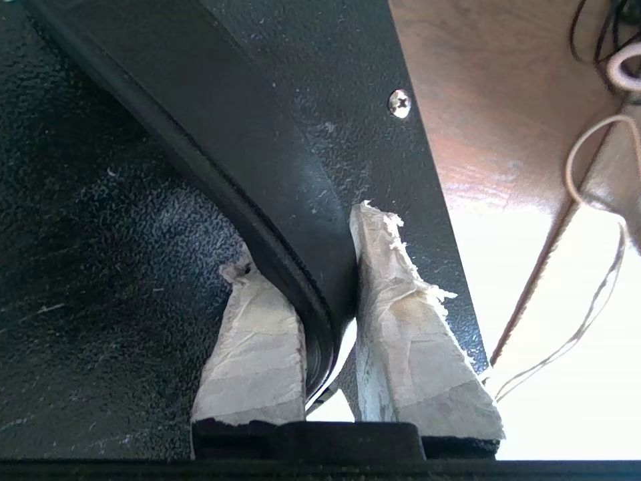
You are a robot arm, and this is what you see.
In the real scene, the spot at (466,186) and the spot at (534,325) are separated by 12 inches, point to point.
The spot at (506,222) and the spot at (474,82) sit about 9 inches from each other.
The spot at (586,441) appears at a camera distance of 39 inches.
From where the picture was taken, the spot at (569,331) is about 31 inches away.
